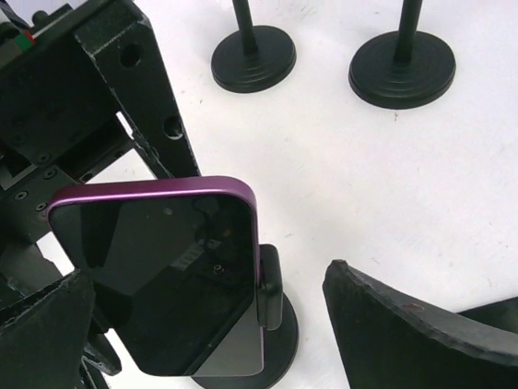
1. Answer farther or closer: relative to the camera, which way must the round-based black stand located at (x=281, y=338) move to reach the purple-cased phone located at (x=191, y=186)?
Closer
2. To get the purple-cased phone located at (x=191, y=186) over to the round-based black stand located at (x=281, y=338), would it have to go right or left in the image?
Right
3. vertically in the picture, does the purple-cased phone located at (x=191, y=186) go down or up to reach the round-based black stand located at (x=281, y=338)?
Down
